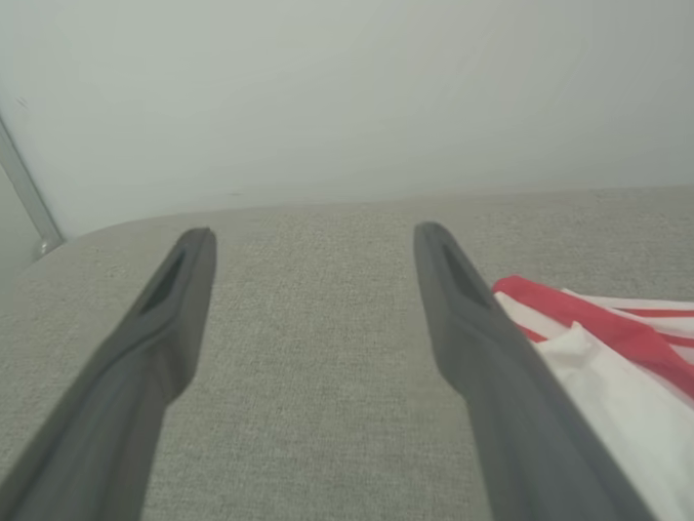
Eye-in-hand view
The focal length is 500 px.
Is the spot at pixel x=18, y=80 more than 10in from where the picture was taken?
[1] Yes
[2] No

1

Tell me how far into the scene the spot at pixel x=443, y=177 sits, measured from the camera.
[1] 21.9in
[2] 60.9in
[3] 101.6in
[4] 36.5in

1

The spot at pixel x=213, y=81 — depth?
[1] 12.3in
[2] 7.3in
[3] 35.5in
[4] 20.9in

4

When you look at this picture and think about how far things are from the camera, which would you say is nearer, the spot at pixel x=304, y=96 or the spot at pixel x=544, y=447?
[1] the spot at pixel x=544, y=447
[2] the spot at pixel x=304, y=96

1

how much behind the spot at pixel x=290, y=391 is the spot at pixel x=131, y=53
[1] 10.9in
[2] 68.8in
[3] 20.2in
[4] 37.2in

1

